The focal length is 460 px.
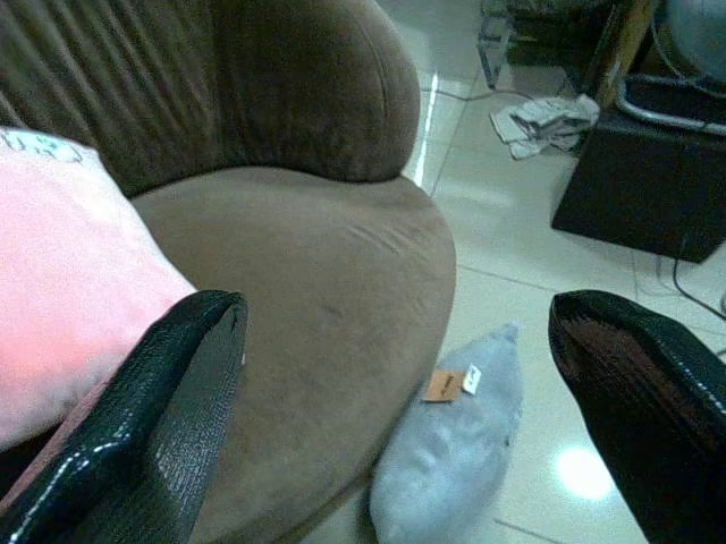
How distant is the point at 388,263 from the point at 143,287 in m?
0.29

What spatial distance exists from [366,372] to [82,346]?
0.27m

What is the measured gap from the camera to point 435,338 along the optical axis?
0.55m

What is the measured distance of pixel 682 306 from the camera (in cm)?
101.3

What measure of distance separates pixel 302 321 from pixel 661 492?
0.46 meters

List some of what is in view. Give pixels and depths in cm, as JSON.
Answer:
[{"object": "grey pillow", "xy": [449, 436], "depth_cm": 45.7}]

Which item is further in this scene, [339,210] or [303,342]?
[339,210]

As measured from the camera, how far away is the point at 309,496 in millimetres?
430

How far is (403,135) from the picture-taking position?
68.1 cm

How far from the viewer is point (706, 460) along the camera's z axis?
63mm

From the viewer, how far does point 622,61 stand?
1303mm

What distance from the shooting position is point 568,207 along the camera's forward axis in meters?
1.13

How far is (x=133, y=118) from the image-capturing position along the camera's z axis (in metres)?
0.65

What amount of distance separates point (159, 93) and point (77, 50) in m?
0.10

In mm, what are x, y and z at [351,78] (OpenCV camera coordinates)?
(-16, -267, 640)

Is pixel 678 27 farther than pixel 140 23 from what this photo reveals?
Yes

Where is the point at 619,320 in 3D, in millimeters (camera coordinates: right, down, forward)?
(44, 8, 78)

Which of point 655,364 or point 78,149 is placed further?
point 78,149
